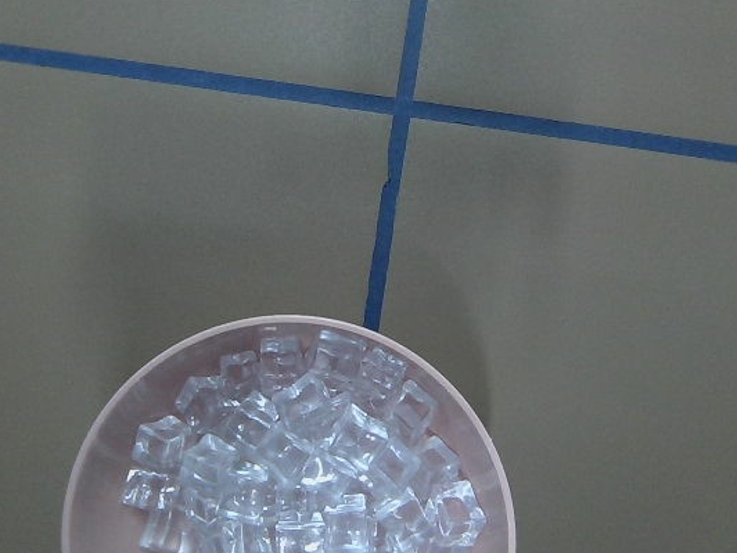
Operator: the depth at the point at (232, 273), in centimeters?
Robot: 37.8
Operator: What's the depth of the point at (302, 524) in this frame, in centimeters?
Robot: 31.8
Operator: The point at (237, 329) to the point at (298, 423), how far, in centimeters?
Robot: 6.8
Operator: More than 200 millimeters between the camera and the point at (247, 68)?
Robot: yes
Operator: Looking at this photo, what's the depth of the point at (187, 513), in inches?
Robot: 13.0
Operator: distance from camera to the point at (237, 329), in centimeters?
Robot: 28.4
